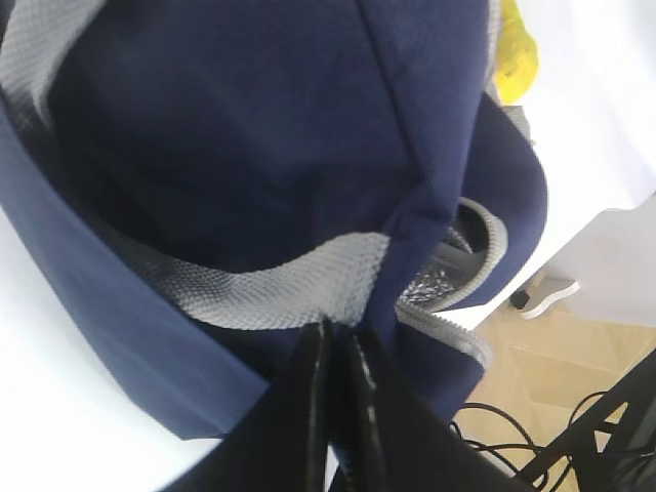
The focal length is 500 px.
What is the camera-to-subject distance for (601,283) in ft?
4.117

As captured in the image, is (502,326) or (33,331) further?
(502,326)

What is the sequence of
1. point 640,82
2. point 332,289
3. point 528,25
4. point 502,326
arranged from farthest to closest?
point 502,326, point 640,82, point 528,25, point 332,289

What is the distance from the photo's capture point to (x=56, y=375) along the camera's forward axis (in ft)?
0.795

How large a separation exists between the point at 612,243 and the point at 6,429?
3.926 ft

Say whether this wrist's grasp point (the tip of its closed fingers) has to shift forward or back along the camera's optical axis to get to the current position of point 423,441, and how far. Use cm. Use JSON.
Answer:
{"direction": "back", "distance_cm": 4.8}

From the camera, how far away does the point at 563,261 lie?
1.280 meters

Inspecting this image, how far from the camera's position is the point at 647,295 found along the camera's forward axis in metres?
1.201

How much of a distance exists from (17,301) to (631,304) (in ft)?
4.481

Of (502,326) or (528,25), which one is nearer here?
(528,25)

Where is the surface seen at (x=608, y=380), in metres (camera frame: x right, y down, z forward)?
(0.854, 0.461, 1.552)

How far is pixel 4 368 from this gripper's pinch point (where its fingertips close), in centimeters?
18.9

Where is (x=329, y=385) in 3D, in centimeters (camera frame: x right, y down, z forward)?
(0.0, 3.1, 9.9)

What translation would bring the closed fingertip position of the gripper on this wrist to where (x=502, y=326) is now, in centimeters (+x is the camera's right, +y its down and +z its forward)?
(46.3, 22.3, 123.2)

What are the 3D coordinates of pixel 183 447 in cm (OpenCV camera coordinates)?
(-7.7, 11.6, 27.0)

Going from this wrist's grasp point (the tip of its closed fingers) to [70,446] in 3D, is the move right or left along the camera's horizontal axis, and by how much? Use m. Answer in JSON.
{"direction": "left", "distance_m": 0.126}

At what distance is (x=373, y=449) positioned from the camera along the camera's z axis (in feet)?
0.229

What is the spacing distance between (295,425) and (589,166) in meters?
0.447

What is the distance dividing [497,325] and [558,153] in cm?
100.3

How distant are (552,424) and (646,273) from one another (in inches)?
21.06

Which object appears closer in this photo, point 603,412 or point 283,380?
point 283,380

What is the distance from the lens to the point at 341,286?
0.112 m

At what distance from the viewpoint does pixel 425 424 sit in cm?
7.7

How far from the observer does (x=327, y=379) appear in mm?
96

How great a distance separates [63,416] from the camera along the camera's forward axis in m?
0.243

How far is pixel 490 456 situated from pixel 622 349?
117.2 centimetres

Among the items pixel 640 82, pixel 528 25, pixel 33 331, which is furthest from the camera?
pixel 640 82
